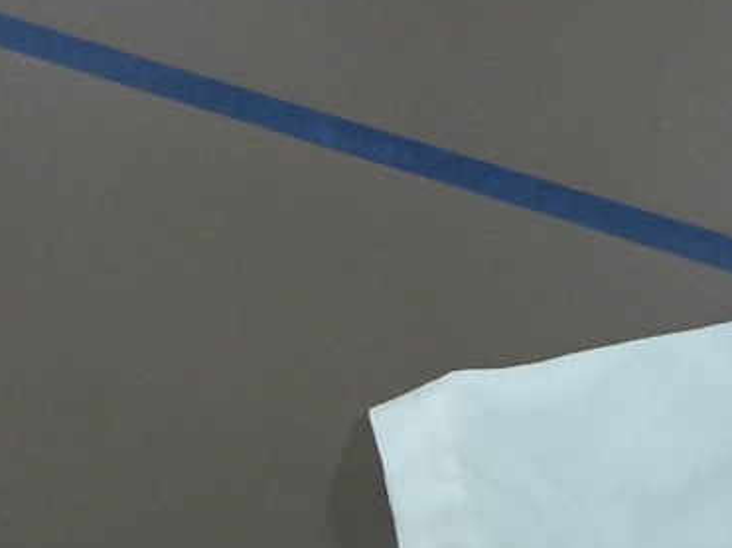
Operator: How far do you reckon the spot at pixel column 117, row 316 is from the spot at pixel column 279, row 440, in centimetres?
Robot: Just about 5.2 cm.
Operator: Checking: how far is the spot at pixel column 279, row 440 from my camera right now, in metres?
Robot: About 0.225 m from the camera.
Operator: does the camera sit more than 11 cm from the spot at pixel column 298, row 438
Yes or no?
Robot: yes
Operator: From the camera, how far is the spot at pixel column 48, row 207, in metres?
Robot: Approximately 0.243 m.
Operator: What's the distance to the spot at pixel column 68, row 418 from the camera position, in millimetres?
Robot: It's 226 mm away.
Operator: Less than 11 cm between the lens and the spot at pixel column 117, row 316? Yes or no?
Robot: no
